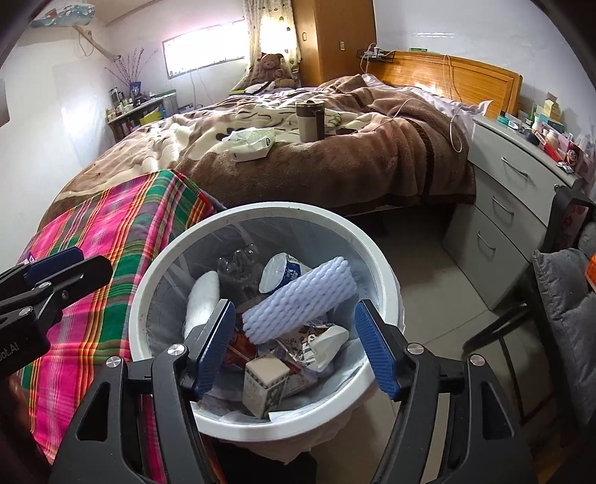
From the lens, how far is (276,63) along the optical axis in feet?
5.965

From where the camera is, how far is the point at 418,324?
2.044 feet

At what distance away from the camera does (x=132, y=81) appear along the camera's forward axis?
5.188 ft

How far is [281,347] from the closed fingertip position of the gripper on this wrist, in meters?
0.097

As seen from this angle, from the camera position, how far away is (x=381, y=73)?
1272 mm

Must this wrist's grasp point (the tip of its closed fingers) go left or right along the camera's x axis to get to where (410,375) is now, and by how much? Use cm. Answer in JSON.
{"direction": "right", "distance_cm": 4.0}

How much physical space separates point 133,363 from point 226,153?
61.5cm

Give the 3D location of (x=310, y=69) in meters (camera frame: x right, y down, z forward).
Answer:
(0.171, -1.682, 1.680)

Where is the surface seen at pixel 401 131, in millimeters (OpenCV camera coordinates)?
(315, -333, 547)

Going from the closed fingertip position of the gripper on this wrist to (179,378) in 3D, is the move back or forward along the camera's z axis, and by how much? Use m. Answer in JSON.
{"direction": "back", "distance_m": 0.068}

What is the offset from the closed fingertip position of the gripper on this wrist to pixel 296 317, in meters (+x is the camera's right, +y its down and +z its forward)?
(0.003, 0.024, 0.065)

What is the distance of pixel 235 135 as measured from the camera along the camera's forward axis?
0.534 meters

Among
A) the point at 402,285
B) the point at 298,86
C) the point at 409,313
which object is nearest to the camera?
the point at 409,313

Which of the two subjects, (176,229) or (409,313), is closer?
(176,229)

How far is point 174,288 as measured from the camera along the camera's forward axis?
23.0 cm

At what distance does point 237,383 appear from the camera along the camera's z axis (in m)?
0.236

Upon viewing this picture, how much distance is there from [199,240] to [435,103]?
908mm

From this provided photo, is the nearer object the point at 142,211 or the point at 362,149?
the point at 142,211

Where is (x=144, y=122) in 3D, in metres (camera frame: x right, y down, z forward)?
(-1.483, -1.258, 1.705)

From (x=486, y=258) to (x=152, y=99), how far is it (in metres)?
3.004

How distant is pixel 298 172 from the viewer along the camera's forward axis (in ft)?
1.716

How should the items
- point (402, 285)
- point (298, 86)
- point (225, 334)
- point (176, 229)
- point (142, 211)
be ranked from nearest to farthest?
point (225, 334) → point (142, 211) → point (176, 229) → point (402, 285) → point (298, 86)

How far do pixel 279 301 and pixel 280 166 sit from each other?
0.405m

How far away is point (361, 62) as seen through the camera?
50.40 inches

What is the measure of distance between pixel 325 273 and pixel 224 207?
1.233ft

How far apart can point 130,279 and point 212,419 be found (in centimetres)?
17.6

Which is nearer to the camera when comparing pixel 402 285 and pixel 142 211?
pixel 142 211
